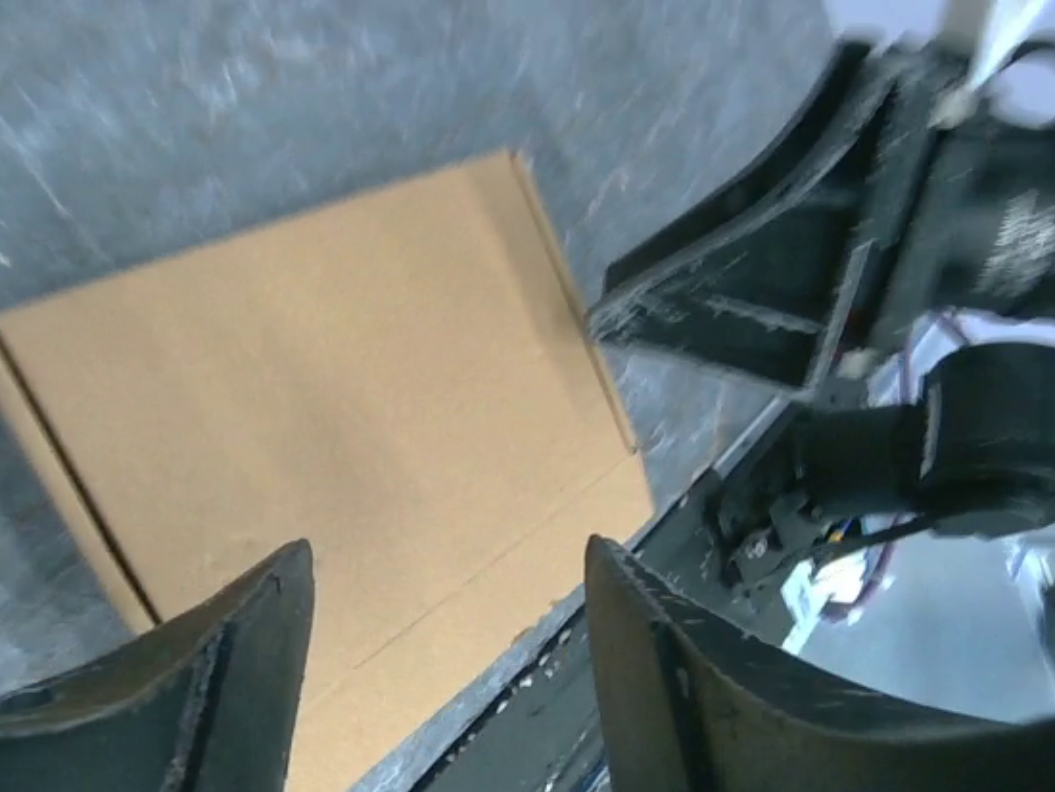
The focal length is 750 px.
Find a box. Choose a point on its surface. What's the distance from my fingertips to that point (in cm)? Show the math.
Where the fingertips would meet: pixel (444, 560), depth ≈ 14.9 cm
Box: pixel (361, 374), depth ≈ 24.0 cm
Forward = object depth - fingertip depth = 24.0 - 14.9 = 9.1 cm
Right of the fingertips ≈ -2.8 cm
Down from the fingertips ≈ -4.7 cm
Total distance = √(forward² + right² + down²) = √(9.1² + (-2.8)² + (-4.7)²) = 10.6 cm
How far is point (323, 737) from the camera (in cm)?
22.1
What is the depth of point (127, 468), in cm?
19.6
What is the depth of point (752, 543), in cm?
40.0
